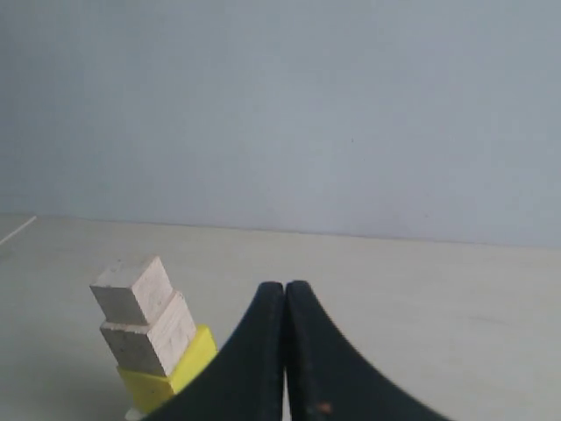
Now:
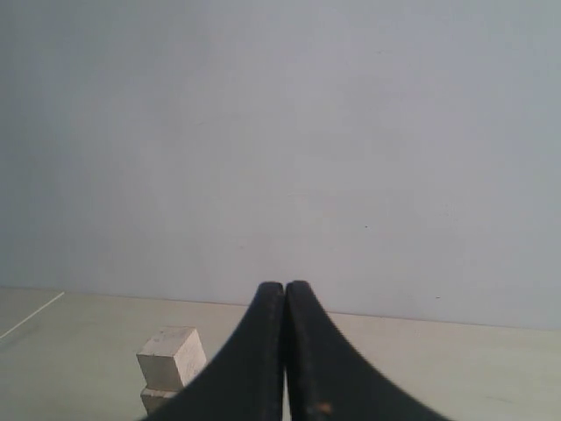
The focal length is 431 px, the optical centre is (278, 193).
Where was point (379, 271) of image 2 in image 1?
[366, 191]
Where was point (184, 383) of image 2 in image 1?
[147, 316]
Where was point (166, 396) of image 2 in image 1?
[128, 330]
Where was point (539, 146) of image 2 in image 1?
[555, 44]
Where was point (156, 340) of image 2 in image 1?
[113, 270]
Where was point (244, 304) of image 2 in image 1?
[225, 227]
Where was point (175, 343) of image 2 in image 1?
[134, 273]
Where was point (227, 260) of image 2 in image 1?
[204, 181]
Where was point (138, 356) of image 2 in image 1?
[93, 288]
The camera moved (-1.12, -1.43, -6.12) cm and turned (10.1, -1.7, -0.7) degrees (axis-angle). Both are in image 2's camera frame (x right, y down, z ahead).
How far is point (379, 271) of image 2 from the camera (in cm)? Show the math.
Same point in image 1: (366, 191)
Lens distortion: small
With the camera's turn undone = (366, 191) rotated by (-10.1, 1.7, 0.7) degrees = (380, 269)
Disparity in y = 269 - 271 = -2 px, too small to triangulate
Depth by eye ≈ 68.7 cm
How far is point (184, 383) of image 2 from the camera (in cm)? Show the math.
Same point in image 1: (147, 316)
Lens distortion: small
With the camera's turn undone = (147, 316) rotated by (-10.1, 1.7, 0.7) degrees = (150, 400)
Disparity in x = 150 - 184 = -34 px
Pixels from centre = 150 - 278 = -128 px
Depth = (focal length * move right - pixels from centre * move ahead) / disparity = (431 * (-1.12) - (-128) * (-6.12)) / (-34) = (-482.72 - 783.36) / (-34) = -1266.08 / (-34) = 37.2 cm
